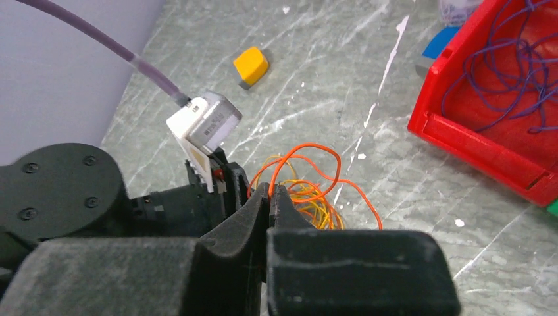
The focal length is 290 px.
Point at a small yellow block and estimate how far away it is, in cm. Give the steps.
Pixel: (251, 62)
Endpoints: (239, 75), (263, 55)
Span in pixels = √((263 - 239)² + (75 - 55)²) = 31 px
True span ≈ 4.4 cm
Distance from the camera = focal length · true span / span in pixels = 290 · 4.4 / 31 = 41.2 cm
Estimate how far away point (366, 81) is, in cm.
33.7
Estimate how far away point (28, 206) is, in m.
0.142
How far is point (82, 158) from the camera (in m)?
0.163
